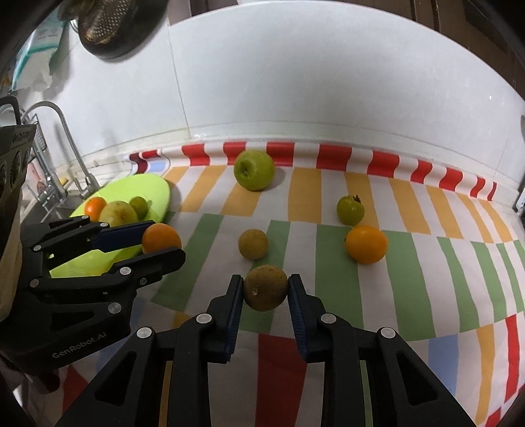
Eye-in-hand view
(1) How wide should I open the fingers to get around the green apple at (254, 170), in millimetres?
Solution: Something like 49 millimetres.
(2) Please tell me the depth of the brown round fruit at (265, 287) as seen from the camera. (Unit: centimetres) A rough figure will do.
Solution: 11 centimetres from the camera.
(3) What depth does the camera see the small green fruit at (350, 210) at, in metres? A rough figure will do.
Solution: About 0.18 metres.
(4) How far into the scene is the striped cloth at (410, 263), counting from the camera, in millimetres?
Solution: Looks like 154 millimetres.
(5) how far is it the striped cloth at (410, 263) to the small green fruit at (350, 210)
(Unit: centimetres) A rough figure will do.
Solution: The distance is about 8 centimetres.
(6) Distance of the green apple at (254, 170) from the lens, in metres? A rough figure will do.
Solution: Close to 0.22 metres.
